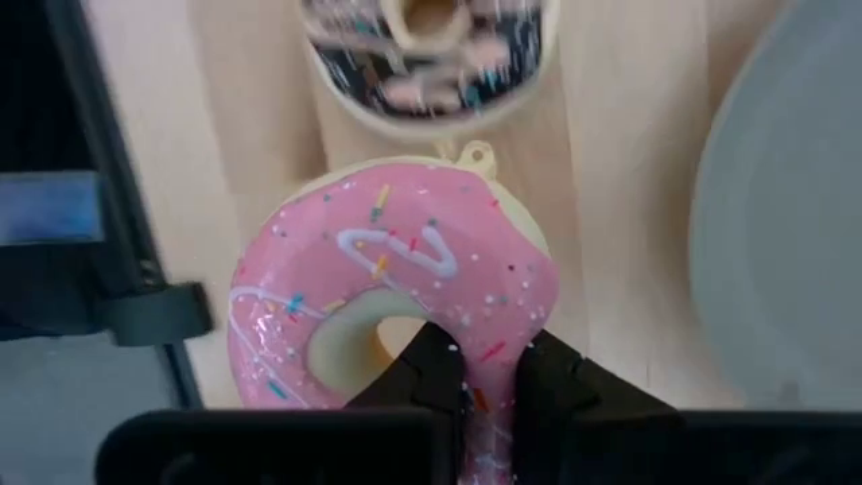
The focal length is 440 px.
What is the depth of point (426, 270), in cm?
8.6
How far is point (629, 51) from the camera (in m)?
0.146
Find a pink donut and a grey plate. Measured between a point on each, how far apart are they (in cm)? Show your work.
Pink donut: at (402, 240), depth ≈ 8.6 cm
Grey plate: at (776, 216), depth ≈ 13.8 cm
Offset across the image ≈ 11.6 cm
Depth offset = 13.8 − 8.6 = 5.2 cm
Distance = √(offset across the image² + depth offset²) = √(11.6² + 5.2²) = 12.7 cm
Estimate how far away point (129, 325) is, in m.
0.208
